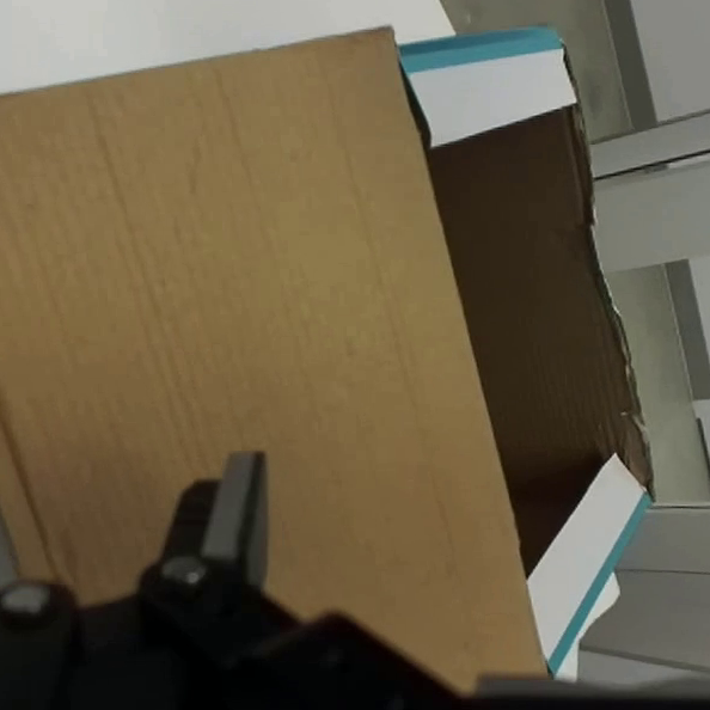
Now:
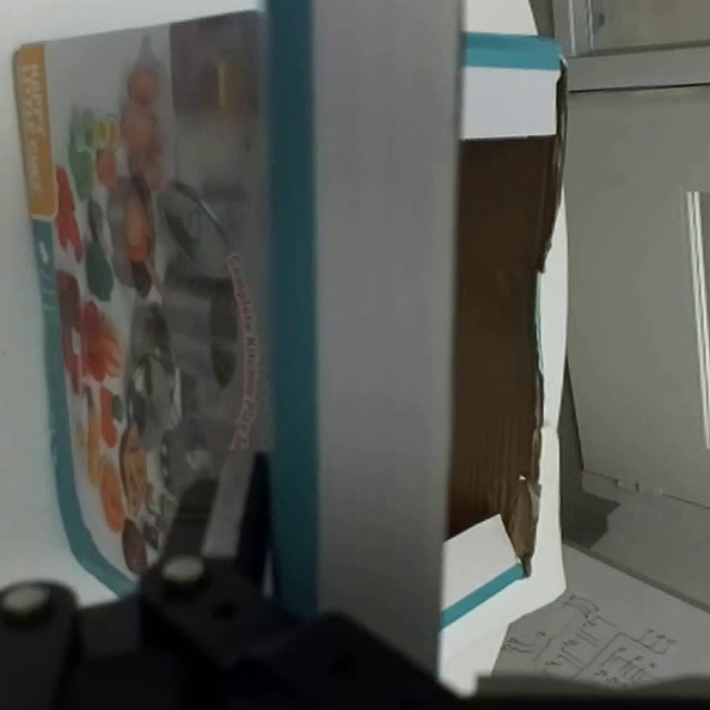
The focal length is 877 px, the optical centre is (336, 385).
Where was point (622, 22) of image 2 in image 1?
hidden
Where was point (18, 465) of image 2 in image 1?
hidden
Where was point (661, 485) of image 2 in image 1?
hidden
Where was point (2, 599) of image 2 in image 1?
on the gripper
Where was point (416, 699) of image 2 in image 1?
on the gripper
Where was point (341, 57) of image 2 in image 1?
out of view
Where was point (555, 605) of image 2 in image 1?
hidden
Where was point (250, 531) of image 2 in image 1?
on the gripper
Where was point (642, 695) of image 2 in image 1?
on the gripper
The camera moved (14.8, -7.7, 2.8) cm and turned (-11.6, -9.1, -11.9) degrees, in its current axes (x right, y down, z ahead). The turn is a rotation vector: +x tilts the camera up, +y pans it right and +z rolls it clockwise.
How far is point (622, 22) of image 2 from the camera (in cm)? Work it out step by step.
In image 1: hidden, so can't triangulate
Depth ~ 187.6 cm
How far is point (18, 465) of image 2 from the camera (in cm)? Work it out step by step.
In image 1: hidden, so can't triangulate
Depth ~ 38.7 cm
